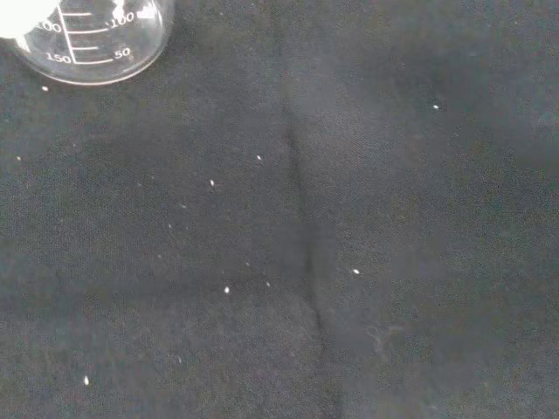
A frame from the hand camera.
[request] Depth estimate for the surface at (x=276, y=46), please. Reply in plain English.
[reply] The estimated depth of the surface at (x=276, y=46) from the camera is 22.3 cm.
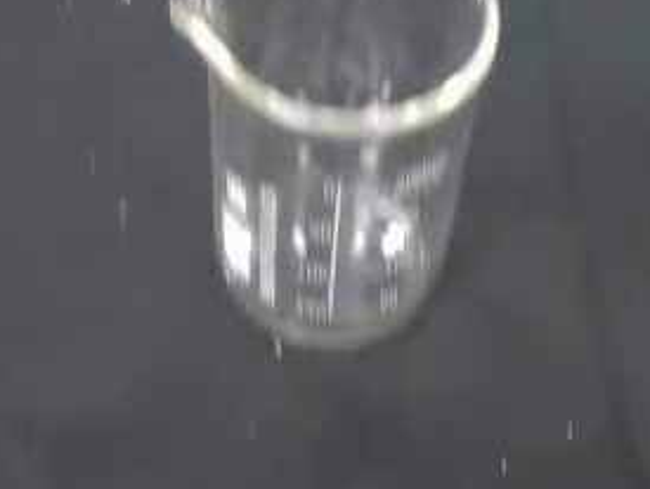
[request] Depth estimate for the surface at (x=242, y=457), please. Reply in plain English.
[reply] The estimated depth of the surface at (x=242, y=457) from the camera is 36.9 cm.
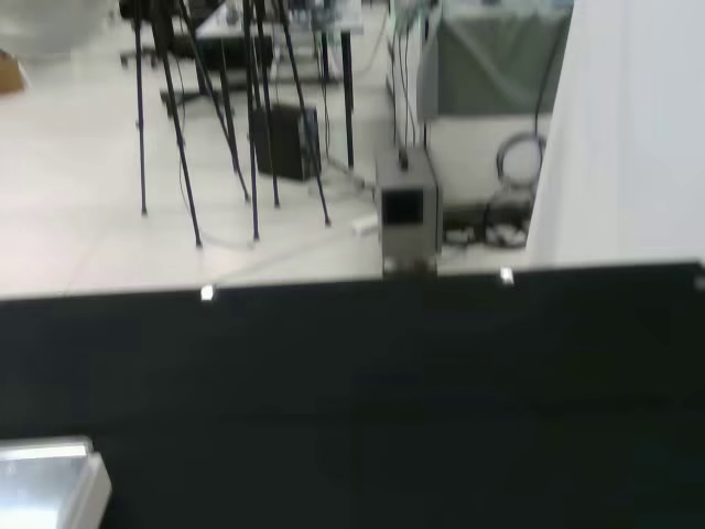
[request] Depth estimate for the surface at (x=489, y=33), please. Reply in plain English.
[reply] The estimated depth of the surface at (x=489, y=33) from the camera is 224.9 cm.
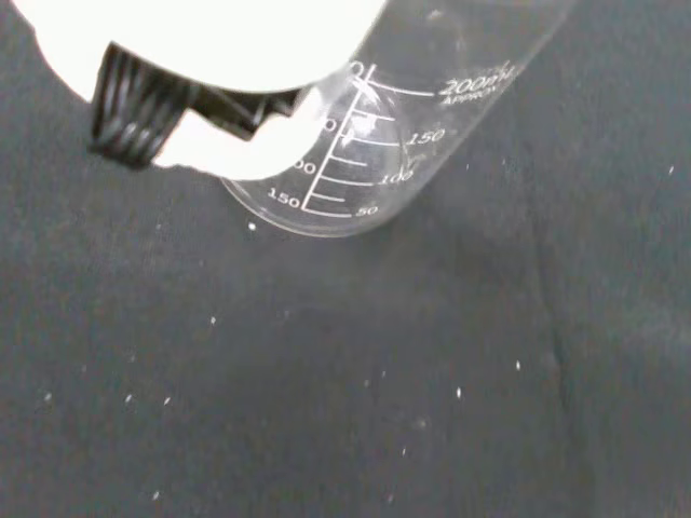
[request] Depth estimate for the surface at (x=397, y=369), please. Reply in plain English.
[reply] The estimated depth of the surface at (x=397, y=369) from the camera is 17.1 cm.
